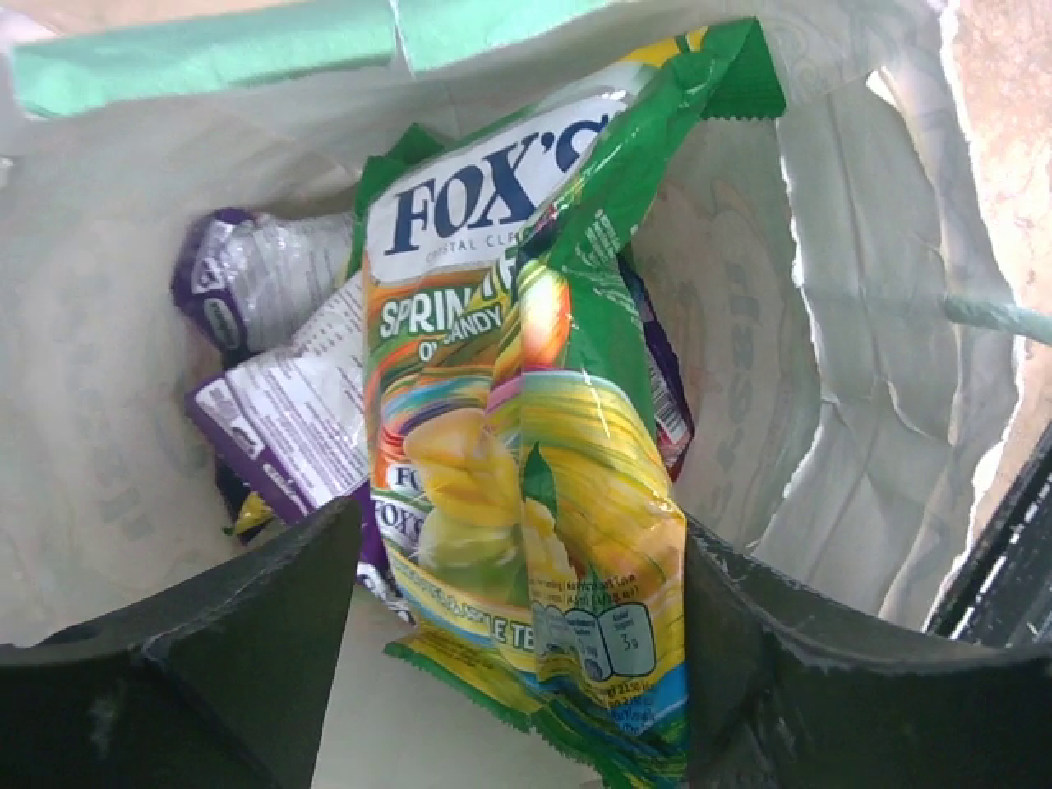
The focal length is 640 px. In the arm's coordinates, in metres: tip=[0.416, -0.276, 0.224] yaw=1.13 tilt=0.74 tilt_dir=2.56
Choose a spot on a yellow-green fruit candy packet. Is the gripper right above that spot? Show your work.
Yellow-green fruit candy packet: pixel (543, 493)
Going straight down, the gripper lands at: (497, 503)
Error right in the image ≈ 0.007 m
Error up in the image ≈ 0.009 m
Image right, in the arm's axes = (cos(yaw), sin(yaw)) = (cos(1.13), sin(1.13)) = (0.427, 0.904)
Image up, in the arm's axes = (-sin(yaw), cos(yaw)) = (-0.904, 0.427)
Move = error right × image right + error up × image up = 0.007 × (0.427, 0.904) + 0.009 × (-0.904, 0.427) = (-0.005, 0.010) m
Goal = tip + move = (0.416, -0.276) + (-0.005, 0.010) = (0.411, -0.266) m
Length of the move = √((-0.005)² + 0.010²) = 0.011 m
Lined up (within 0.02 m)? 0.011 < 0.02, so yes
